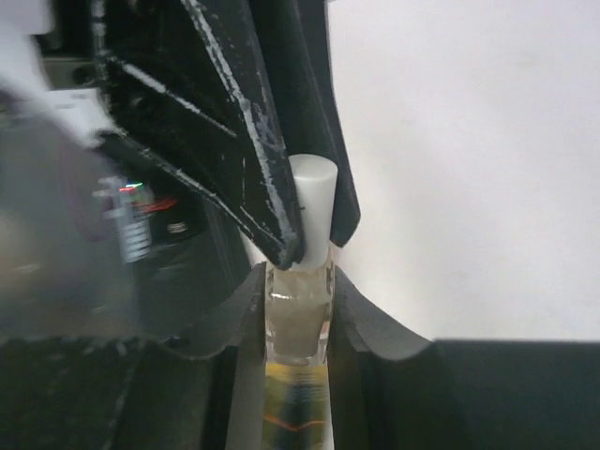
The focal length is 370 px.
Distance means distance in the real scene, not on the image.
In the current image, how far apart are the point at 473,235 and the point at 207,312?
1.122 feet

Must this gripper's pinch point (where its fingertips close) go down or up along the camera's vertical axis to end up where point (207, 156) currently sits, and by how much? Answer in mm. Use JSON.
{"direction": "up", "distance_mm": 40}

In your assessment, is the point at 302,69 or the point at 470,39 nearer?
the point at 302,69

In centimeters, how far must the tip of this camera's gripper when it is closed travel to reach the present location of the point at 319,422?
28.0

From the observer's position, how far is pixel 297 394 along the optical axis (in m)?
0.361

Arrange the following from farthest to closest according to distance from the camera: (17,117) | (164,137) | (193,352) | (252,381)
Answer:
(17,117), (164,137), (252,381), (193,352)

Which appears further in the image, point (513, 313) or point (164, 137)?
point (513, 313)

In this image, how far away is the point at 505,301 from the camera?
1.346ft

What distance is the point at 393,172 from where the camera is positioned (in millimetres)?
494

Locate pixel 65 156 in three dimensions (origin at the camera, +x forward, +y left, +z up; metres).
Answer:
(0.595, 0.388, 0.121)

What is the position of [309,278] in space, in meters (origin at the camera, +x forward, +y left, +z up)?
(0.106, -0.003, -0.014)

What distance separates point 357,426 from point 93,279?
527 mm

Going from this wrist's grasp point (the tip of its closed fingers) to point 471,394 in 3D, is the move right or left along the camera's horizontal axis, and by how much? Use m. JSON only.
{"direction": "right", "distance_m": 0.016}

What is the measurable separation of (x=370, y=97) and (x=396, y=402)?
1.817 ft

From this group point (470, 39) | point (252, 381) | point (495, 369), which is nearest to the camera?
point (495, 369)

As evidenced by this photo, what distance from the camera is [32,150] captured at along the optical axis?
2.005 feet

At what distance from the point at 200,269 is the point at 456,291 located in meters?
0.319

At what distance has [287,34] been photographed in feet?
0.311

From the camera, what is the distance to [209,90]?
3.99 inches

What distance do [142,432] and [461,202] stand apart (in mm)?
479

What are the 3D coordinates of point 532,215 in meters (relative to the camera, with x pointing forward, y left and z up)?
(0.441, -0.282, 0.017)

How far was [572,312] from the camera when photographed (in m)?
0.395

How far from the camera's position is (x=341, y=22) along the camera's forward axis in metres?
0.616

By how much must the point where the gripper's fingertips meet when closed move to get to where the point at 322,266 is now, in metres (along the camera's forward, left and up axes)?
(-0.041, -0.008, 0.007)

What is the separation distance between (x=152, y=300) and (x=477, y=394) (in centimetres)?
49.6

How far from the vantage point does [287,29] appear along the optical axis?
9.4 cm

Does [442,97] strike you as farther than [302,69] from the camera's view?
Yes
